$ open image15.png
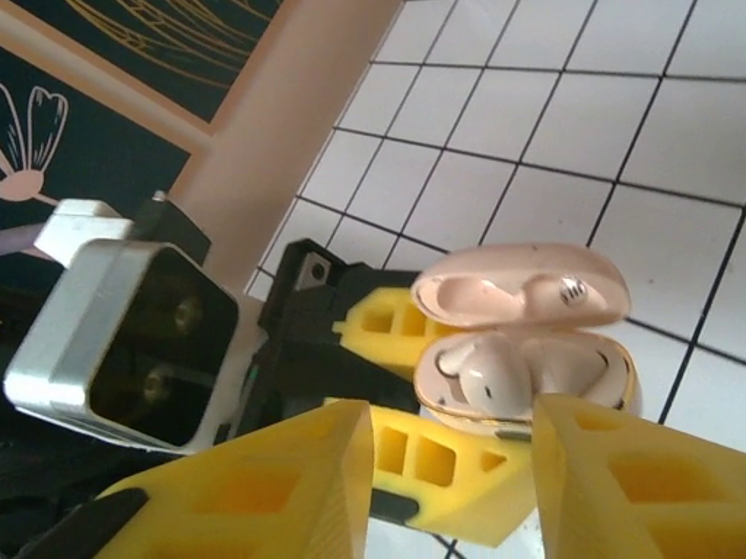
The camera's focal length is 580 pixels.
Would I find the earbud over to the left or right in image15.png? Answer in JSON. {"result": "right"}
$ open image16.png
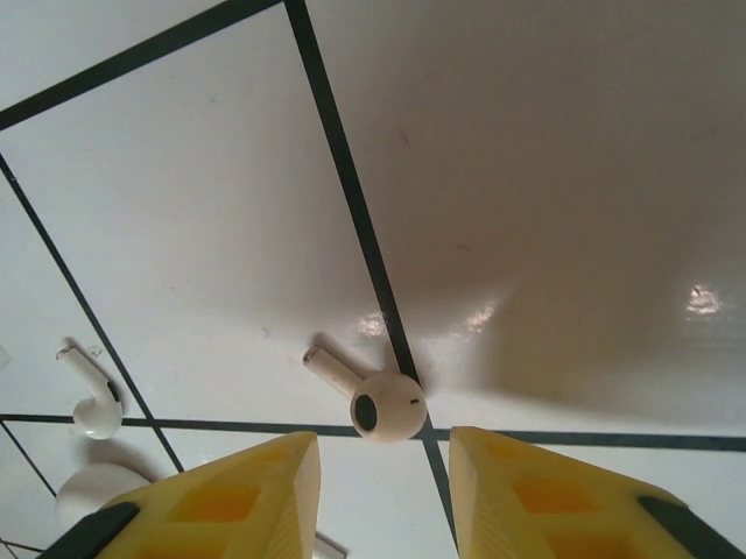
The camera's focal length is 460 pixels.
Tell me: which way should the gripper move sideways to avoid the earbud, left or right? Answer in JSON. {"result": "right"}
